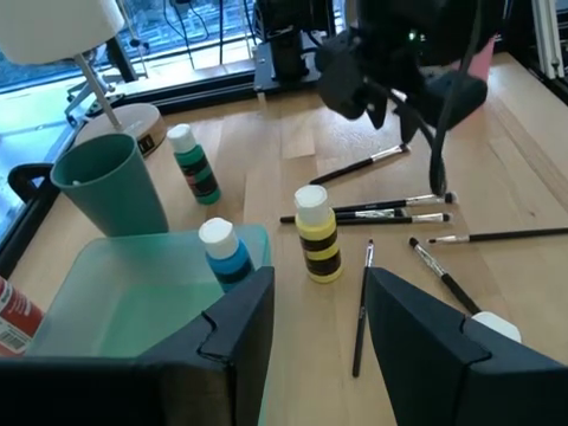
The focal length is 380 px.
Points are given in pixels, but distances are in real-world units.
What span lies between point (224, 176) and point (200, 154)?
77mm

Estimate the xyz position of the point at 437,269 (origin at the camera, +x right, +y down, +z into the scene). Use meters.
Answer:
(0.140, 0.051, 0.348)

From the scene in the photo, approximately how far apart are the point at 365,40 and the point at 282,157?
0.20 meters

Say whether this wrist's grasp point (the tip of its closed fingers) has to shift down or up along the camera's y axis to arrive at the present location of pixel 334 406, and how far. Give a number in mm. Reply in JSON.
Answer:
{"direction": "down", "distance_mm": 126}

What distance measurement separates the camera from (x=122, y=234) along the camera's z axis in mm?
399

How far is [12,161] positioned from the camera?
8.228 ft

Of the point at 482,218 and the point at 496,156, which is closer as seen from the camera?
the point at 482,218

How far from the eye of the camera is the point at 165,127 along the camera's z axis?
631 mm

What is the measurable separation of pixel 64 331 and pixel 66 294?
35 millimetres

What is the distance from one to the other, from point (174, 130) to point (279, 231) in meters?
0.16

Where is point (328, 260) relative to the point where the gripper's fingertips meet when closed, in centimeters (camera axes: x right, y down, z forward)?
(3.0, 2.3, 23.5)

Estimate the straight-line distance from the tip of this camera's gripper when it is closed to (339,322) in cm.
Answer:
24.1

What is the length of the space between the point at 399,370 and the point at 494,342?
0.079 feet

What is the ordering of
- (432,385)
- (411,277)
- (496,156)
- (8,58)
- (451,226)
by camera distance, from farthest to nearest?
(8,58)
(496,156)
(451,226)
(411,277)
(432,385)

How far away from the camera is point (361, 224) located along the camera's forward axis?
41.0 centimetres

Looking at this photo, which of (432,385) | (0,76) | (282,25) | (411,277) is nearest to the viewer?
(432,385)

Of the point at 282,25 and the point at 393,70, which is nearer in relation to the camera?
the point at 393,70

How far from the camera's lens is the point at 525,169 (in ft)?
1.38

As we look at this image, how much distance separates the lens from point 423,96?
34.9cm

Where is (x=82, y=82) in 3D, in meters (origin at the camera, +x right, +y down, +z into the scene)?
(-1.571, -1.018, 2.971)

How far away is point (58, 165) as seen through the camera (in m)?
0.38

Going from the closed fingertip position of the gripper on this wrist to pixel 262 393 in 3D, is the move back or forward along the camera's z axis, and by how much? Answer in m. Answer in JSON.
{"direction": "back", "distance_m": 0.023}

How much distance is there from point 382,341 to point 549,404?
5.0cm

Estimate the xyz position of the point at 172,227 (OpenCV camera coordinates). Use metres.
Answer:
(-0.136, 0.018, 0.465)

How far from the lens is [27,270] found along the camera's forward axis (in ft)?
1.50

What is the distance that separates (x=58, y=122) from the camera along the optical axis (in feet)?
9.21
